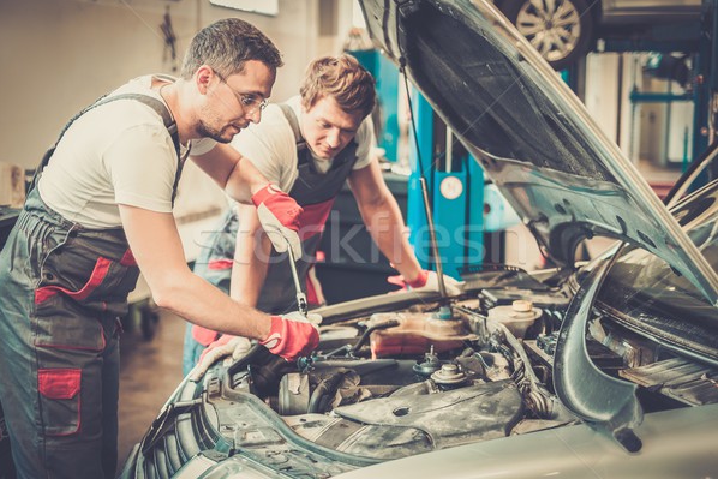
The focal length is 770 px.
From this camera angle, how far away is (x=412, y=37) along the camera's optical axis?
7.07 ft

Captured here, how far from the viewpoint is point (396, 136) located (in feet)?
22.3

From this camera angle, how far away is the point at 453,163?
4211 millimetres

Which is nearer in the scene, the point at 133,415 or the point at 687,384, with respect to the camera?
the point at 687,384

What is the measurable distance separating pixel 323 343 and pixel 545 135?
0.93 m

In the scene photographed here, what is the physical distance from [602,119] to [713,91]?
7.88 metres

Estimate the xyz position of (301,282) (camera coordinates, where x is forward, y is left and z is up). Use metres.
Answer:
(3.13, 0.23, -0.18)

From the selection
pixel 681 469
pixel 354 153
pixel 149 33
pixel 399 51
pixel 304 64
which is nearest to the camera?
pixel 681 469

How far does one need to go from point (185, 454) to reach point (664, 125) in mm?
12578

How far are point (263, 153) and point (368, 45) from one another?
5073mm

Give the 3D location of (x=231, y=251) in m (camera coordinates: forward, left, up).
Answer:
(3.07, 0.51, -0.05)

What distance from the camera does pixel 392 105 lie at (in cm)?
679

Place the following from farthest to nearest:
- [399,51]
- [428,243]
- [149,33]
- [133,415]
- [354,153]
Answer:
[149,33] > [428,243] > [133,415] > [354,153] > [399,51]

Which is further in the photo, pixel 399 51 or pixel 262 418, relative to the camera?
pixel 399 51

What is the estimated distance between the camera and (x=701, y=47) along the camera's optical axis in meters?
4.41

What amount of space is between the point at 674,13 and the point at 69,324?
13.4 feet

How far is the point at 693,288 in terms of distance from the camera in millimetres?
1847

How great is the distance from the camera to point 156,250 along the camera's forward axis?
5.96ft

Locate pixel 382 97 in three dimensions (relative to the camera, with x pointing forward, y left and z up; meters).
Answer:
(6.54, -0.20, 1.21)

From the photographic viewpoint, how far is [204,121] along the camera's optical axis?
1.99 meters

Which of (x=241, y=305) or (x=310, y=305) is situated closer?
(x=241, y=305)

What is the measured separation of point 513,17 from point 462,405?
9.58 ft

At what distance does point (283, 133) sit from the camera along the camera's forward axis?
2.69m
